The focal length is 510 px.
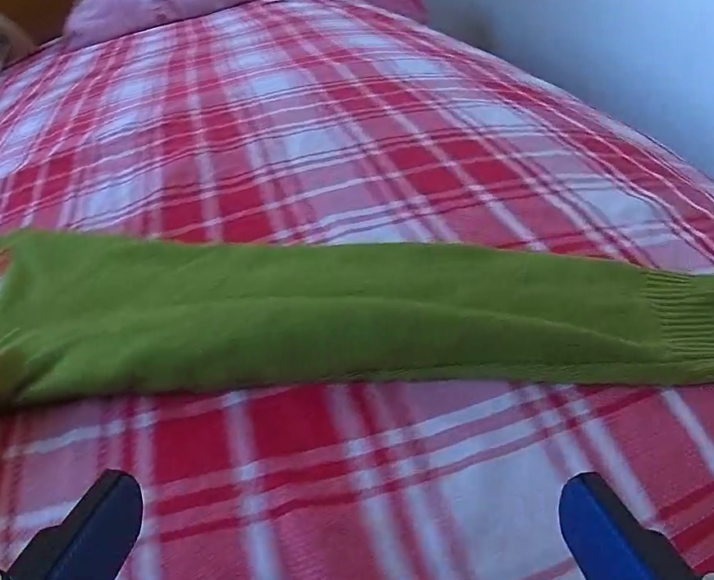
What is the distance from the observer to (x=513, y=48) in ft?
5.258

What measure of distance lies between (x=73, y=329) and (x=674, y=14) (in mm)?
1276

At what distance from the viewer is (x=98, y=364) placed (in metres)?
0.203

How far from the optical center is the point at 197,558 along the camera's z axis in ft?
0.473

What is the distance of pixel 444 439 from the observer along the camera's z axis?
0.174 meters

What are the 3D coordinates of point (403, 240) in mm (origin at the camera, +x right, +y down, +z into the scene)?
(25, -27, 272)

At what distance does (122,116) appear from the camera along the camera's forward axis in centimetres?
49.3

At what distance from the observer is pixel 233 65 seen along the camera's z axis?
0.585 meters

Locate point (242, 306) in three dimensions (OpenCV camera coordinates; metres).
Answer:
(-0.050, 0.007, 0.217)

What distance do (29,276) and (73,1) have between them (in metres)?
1.574

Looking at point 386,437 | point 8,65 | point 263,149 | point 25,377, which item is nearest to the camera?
point 386,437

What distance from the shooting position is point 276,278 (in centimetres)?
24.6

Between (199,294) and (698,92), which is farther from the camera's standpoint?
(698,92)

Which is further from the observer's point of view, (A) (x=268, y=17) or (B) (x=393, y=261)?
(A) (x=268, y=17)

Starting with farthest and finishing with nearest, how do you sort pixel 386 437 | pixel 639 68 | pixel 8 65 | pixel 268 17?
pixel 8 65
pixel 639 68
pixel 268 17
pixel 386 437

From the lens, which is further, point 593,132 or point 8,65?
point 8,65

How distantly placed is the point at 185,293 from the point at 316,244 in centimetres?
7.5

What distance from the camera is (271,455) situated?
0.175m

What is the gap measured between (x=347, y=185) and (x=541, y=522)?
0.231 meters

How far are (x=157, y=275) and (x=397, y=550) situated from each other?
192 millimetres

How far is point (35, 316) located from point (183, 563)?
18.4 centimetres

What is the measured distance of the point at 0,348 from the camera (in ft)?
0.752

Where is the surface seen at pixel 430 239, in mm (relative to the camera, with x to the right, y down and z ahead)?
(40, -28, 272)
